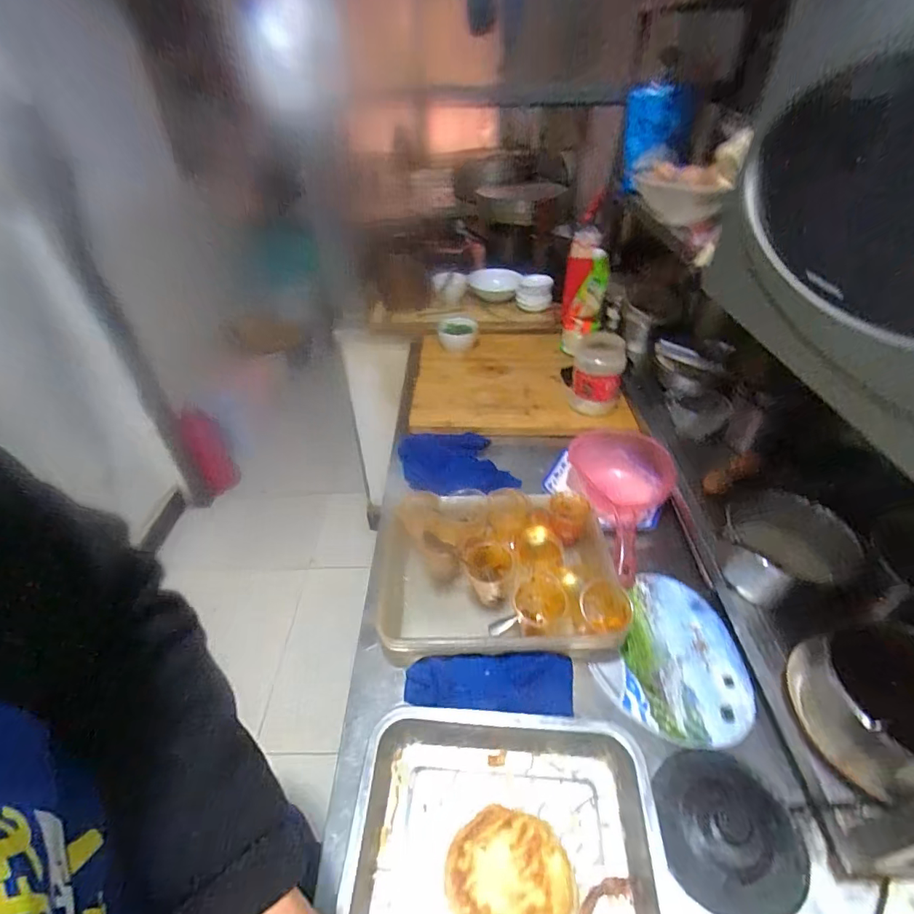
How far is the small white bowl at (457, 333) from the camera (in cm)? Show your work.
Edges: (437, 333), (478, 333)
Real span ≈ 10.4 cm
Span in the image = 478 − 437 = 41 px
Focal length ≈ 470 px
Distance from the camera = focal length × real span / span in the image = 470 × 10.4 / 41 = 119.2 cm
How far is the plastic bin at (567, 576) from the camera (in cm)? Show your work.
Edges: (375, 605), (630, 605)
Real span ≈ 36.1 cm
Span in the image = 630 − 375 = 255 px
Distance from the camera = focal length × real span / span in the image = 470 × 36.1 / 255 = 66.5 cm
